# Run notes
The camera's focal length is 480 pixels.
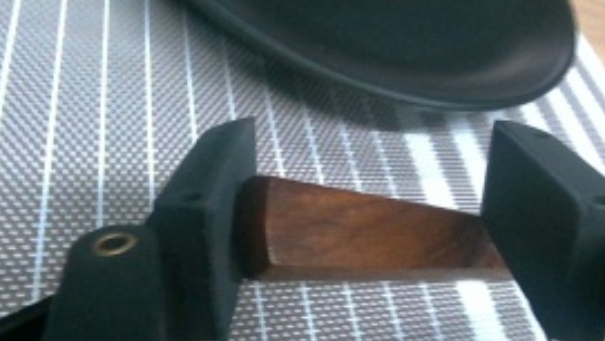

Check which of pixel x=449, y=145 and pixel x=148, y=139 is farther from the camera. pixel x=449, y=145
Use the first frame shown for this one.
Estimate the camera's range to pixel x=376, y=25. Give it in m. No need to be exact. 0.20 meters
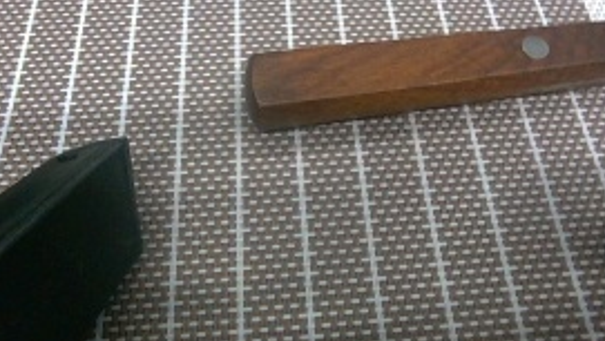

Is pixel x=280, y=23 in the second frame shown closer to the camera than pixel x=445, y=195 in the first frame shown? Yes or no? yes
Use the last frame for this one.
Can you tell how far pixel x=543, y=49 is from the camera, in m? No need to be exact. 0.10 meters
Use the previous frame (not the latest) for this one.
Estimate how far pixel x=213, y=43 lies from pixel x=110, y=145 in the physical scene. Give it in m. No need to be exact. 0.05 meters
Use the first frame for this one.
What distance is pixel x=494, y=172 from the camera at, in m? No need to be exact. 0.10 meters
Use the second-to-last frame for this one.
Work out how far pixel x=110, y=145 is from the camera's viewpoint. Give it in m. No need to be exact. 0.14 meters
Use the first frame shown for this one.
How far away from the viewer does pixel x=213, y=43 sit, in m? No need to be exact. 0.17 meters
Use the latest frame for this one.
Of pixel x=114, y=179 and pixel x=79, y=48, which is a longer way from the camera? pixel x=79, y=48
